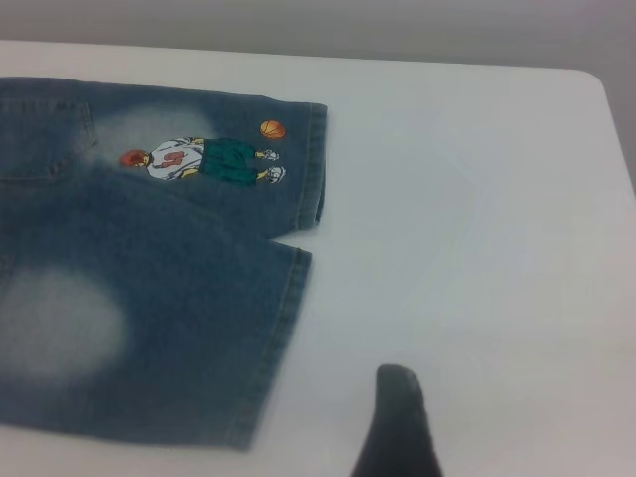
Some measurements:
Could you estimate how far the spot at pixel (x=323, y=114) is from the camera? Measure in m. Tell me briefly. 0.666m.
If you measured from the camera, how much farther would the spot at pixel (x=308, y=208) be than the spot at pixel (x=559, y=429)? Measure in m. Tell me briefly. Something like 0.127m.
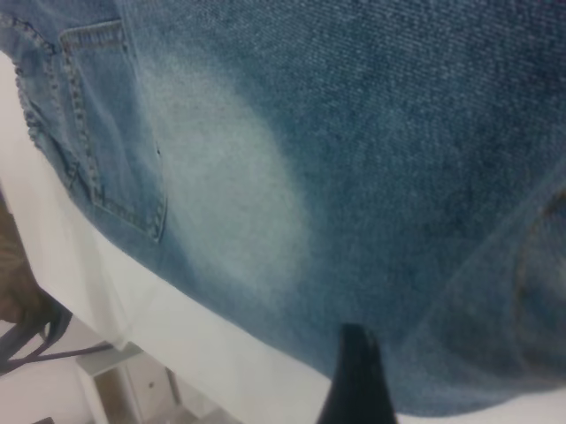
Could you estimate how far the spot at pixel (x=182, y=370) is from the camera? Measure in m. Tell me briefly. 0.366m.
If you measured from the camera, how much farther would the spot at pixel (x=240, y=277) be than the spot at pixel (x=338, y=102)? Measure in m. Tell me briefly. Something like 0.076m.
